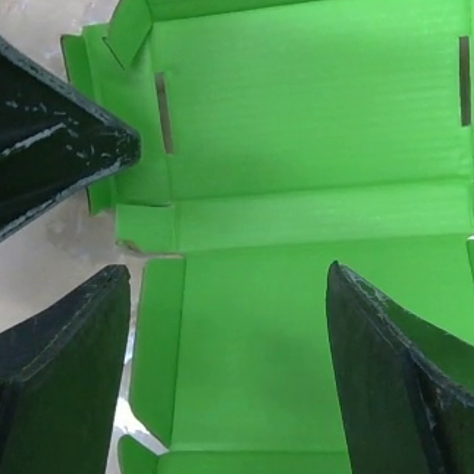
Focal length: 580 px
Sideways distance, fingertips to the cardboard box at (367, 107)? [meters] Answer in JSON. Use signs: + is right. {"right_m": 0.057}
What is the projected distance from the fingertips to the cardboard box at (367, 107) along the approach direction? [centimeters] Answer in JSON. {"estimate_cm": 10.0}
